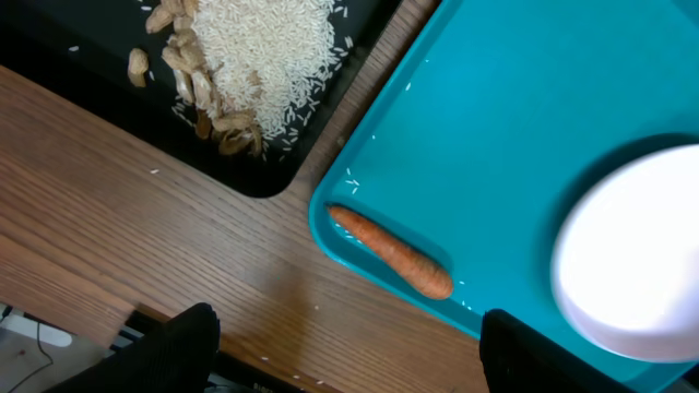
Are my finger tips less than 4.5 inches off from the black tray at pixel (47,26)?
no
For alignment with the carrot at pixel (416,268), would you move the gripper left or right?
right
Which way must you shift to be aligned with the rectangular teal plastic tray at pixel (537,82): left or right?
right
After a 4 inches push forward along its pointing axis, is the end effector still shy of the rectangular teal plastic tray at pixel (537,82)?
yes
What's the range from the camera to the carrot? A rough figure will do.
11 inches
